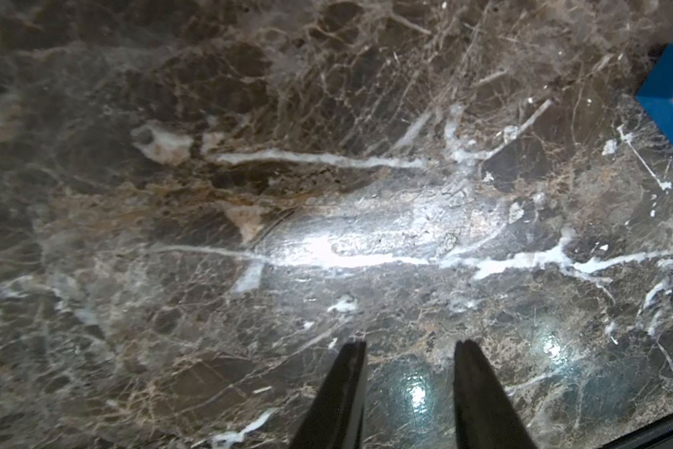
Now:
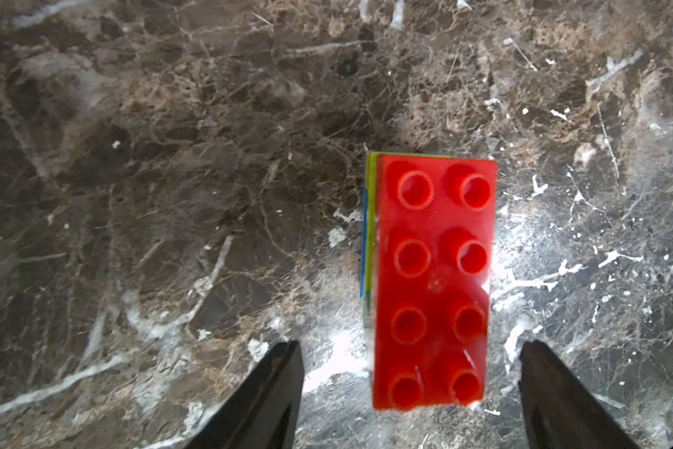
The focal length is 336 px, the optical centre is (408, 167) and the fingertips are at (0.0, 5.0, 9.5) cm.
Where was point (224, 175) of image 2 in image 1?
[574, 42]
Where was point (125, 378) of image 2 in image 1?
[415, 185]
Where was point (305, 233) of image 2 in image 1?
[593, 131]
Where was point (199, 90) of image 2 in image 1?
out of view
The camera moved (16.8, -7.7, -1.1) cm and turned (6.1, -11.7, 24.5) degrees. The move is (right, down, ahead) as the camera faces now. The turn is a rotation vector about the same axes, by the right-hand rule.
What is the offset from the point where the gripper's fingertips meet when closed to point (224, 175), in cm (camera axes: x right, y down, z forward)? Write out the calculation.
Same point in image 1: (574, 42)
Lens distortion: small
Corrected for the turn = (574, 42) rotated by (-6.1, 11.7, -24.5) degrees = (590, -6)
Parallax in x = 590 - 224 = 366 px
Pixels from centre = 590 - 408 = 182 px
Depth = (focal length · move right - pixels from centre · move ahead) / parallax = (336 · 16.8 - 182 · (-1.1)) / 366 = (5644.8 - (-200.2)) / 366 = 5845 / 366 = 16.0 cm
Right of the camera = (x - centre x) · depth / focal length = (224 - 408) · 16.0 / 336 = -8.8 cm
Down from the camera = (y - centre y) · depth / focal length = (175 - 167) · 16.0 / 336 = 0.4 cm
Offset = (right, down, depth) - fingertips = (-8.8, 0.4, 16.0) - (0.0, 5.0, 9.5) = (-8.8, -4.6, 6.5) cm
Would the fingertips close on that exact spot? no
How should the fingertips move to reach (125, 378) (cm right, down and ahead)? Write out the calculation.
Same point in image 1: (415, 185)
Lens distortion: small
Corrected for the turn = (415, 185) rotated by (-6.1, 11.7, -24.5) degrees = (498, 202)
Parallax in x = 498 - 125 = 373 px
Pixels from centre = 498 - 408 = 90 px
Depth = (focal length · move right - pixels from centre · move ahead) / parallax = (336 · 16.8 - 90 · (-1.1)) / 373 = (5644.8 - (-99)) / 373 = 5743.8 / 373 = 15.4 cm
Right of the camera ≈ -13.0 cm
Down from the camera ≈ 9.1 cm
Offset = (right, down, depth) - fingertips = (-13.0, 9.1, 15.4) - (0.0, 5.0, 9.5) = (-13.0, 4.1, 5.9) cm
Would the fingertips close on that exact spot? no
